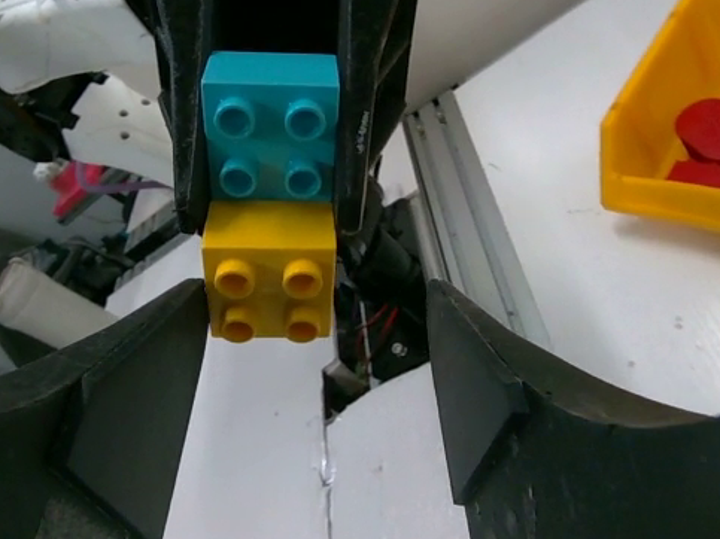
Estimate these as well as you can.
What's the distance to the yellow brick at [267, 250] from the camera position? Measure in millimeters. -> 136 millimeters
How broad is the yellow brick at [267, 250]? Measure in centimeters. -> 3 centimeters
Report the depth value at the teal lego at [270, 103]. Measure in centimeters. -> 13 centimeters
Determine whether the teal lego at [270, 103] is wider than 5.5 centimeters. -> no
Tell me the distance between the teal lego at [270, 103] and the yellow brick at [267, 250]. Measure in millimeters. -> 34 millimeters
